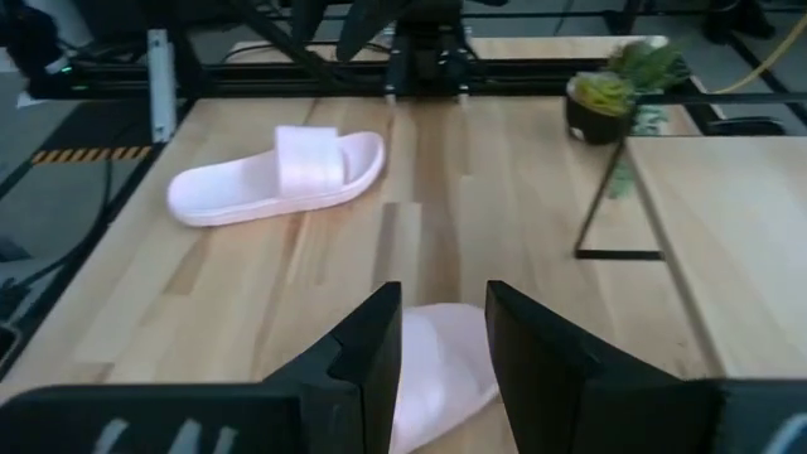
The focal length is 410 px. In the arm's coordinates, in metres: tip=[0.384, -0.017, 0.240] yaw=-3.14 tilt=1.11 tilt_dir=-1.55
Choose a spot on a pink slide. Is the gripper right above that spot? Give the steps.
Pink slide: pixel (320, 168)
Going straight down, the gripper lands: below the image
Offset right in the image ≈ -0.119 m
Offset up in the image ≈ 0.293 m
Image right, in the arm's axes = (cos(yaw), sin(yaw)) = (cos(-3.14), sin(-3.14)) = (-1.000, -0.002)
Image up, in the arm's axes = (-sin(yaw), cos(yaw)) = (0.002, -1.000)
Move = offset right × image right + offset up × image up = -0.119 × (-1.000, -0.002) + 0.293 × (0.002, -1.000) = (0.120, -0.293) m
Target = tip + move = (0.384, -0.017) + (0.120, -0.293) = (0.504, -0.310) m
Length of the move = √(0.120² + (-0.293)²) = 0.317 m
Lined up (within 0.02 m)? 0.317 ≥ 0.02, so no
